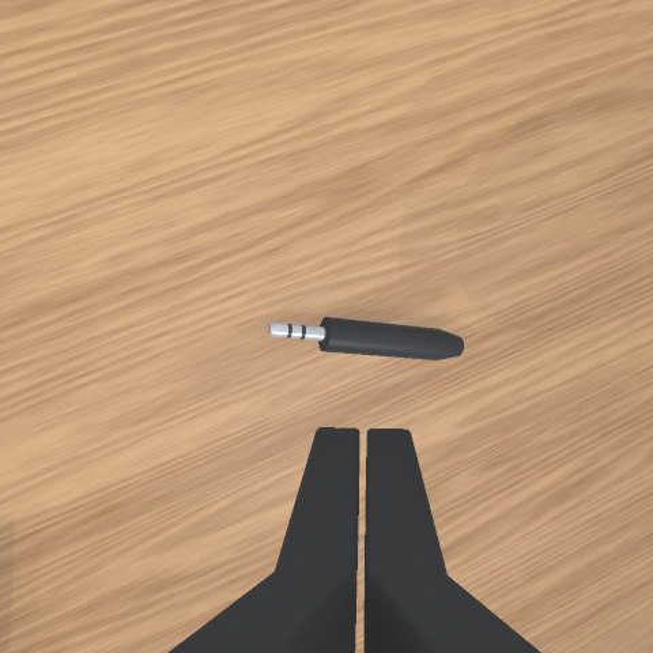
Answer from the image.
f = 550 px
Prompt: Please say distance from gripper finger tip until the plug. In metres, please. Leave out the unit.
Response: 0.065

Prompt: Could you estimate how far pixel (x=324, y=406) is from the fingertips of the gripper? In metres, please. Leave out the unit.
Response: 0.076

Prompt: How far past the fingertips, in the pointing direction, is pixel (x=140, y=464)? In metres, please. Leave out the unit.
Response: 0.050

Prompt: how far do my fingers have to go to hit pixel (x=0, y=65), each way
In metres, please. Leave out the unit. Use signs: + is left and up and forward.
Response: (+0.066, +0.051, +0.049)

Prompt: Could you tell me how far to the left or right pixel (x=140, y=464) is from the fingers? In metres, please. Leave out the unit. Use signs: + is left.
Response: +0.057

